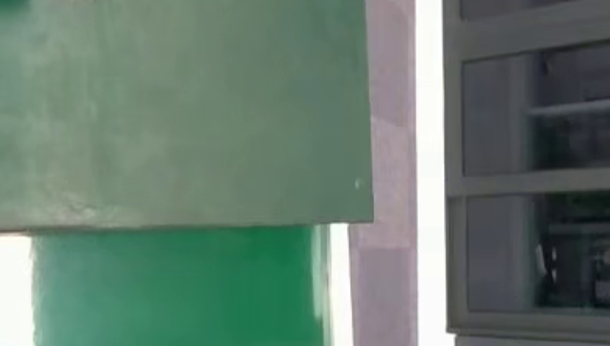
Input: what depth is the surface at [382, 132] at
In centimeters, please.
Output: ~250.2 centimeters.
Input: What's the distance to the surface at [122, 80] from the camera position (centimeters)?
Output: ~42.4 centimeters.
Input: Please give distance of the surface at [265, 60] from the surface at [382, 132]. In centimeters, please.
Output: ~196.8 centimeters.
Input: Depth estimate for the surface at [562, 179], please. In centimeters, please.
Output: ~265.4 centimeters.
Input: Identify whichever of the surface at [495, 38] and the surface at [265, 60] lies farther from the camera.
Output: The surface at [495, 38].
Input: Compute the depth of the surface at [75, 127] in camera coordinates. In centimeters, please.
Output: ~39.0 centimeters.
Input: distance the surface at [122, 80] and the surface at [495, 38]
In centimeters, please.
Output: ~261.1 centimeters.
